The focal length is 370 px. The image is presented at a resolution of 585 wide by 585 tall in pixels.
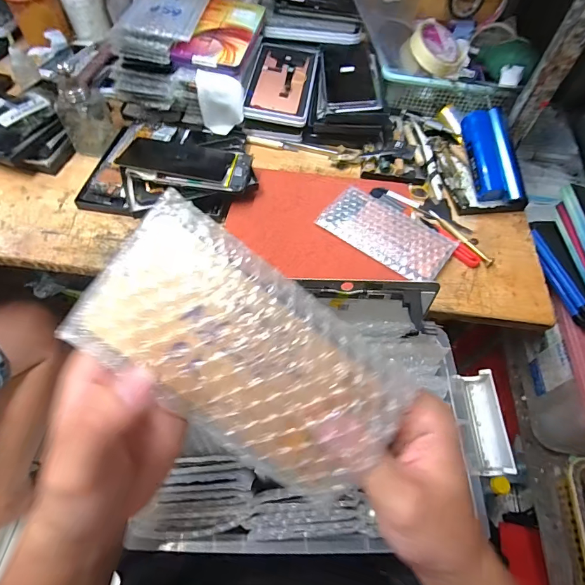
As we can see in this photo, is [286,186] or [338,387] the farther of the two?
[286,186]

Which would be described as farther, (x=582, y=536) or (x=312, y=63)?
(x=312, y=63)

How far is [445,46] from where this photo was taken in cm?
63.4

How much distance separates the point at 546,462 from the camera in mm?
533

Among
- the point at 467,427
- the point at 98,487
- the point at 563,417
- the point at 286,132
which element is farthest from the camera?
the point at 286,132

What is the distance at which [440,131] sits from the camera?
0.592m

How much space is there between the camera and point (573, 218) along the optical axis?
1.613ft

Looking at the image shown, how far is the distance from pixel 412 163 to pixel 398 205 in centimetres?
9.3

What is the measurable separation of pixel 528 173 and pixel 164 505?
0.796 metres

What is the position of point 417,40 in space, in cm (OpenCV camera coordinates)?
(20.4, -41.2, 60.9)

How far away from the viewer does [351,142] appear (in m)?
0.592

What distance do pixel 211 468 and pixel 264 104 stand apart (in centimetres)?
49.2

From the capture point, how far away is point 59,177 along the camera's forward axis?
1.785 feet

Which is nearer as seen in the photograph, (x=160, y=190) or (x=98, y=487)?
(x=98, y=487)

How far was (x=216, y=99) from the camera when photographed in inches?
20.84

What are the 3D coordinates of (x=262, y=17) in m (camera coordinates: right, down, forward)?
(-0.047, -0.425, 0.576)

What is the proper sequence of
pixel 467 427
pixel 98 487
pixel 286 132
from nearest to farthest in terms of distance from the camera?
pixel 98 487 → pixel 467 427 → pixel 286 132

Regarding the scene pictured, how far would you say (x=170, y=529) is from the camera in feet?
0.959

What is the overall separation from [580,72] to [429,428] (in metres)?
0.871

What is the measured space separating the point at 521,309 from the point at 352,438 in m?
0.362

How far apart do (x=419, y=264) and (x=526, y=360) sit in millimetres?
270

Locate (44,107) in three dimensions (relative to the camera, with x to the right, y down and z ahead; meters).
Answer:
(-0.368, -0.275, 0.555)

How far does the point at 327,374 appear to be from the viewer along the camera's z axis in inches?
7.58
